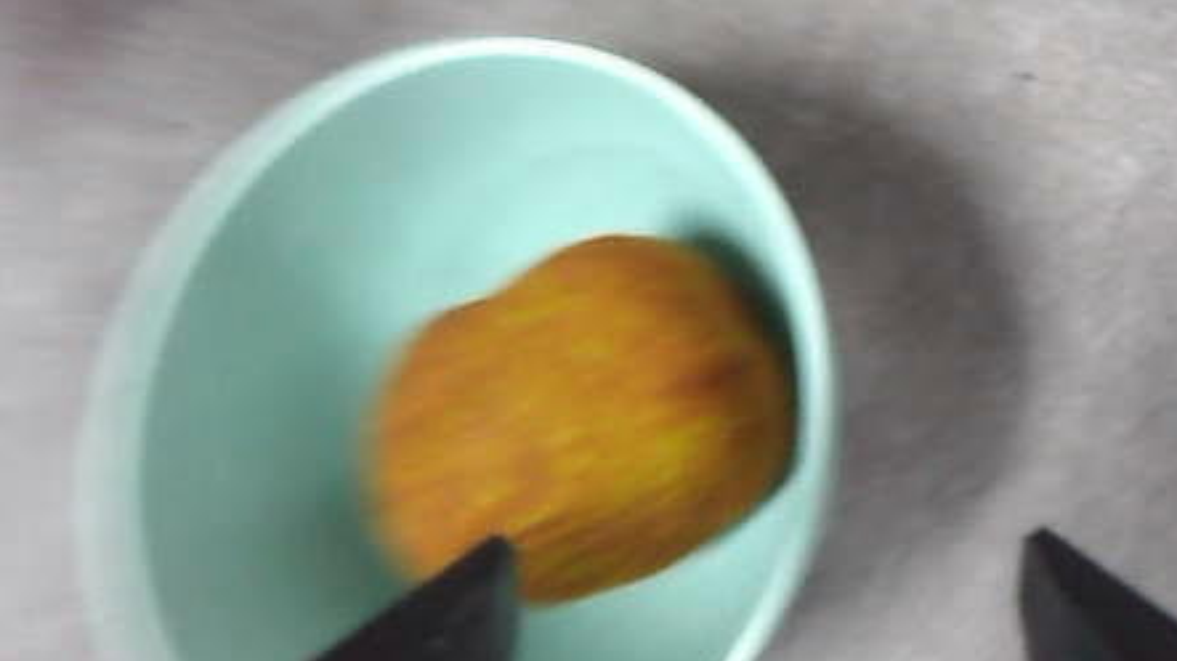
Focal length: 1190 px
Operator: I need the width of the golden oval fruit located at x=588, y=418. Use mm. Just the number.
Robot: 70
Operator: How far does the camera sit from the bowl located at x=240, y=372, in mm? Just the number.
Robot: 206
